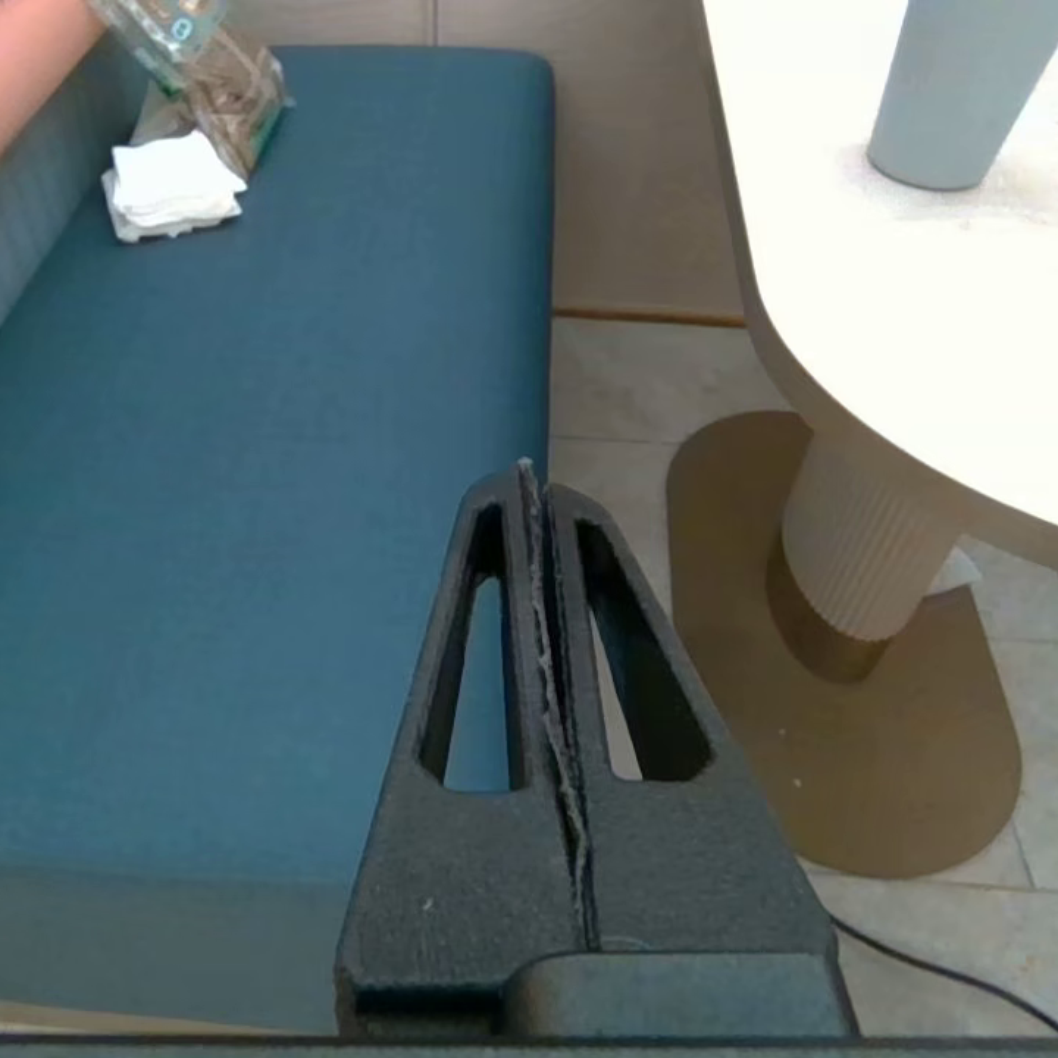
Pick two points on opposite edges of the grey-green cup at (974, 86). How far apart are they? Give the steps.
Actual size ≈ 6.3 cm
Opposite edges: (892, 64), (1025, 101)
Size in the image = √((1025 − 892)² + (101 − 64)²) = 138 px
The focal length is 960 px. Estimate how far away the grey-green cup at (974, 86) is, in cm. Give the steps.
Distance = focal length × actual size ÷ size in the image = 960 × 6.3 ÷ 138 = 43.8 cm
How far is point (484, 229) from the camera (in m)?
0.971
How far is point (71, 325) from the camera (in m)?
0.865
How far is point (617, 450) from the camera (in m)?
1.412
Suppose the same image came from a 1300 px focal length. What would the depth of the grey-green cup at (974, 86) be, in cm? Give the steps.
Distance = focal length × actual size ÷ size in the image = 1300 × 6.3 ÷ 138 = 59.3 cm
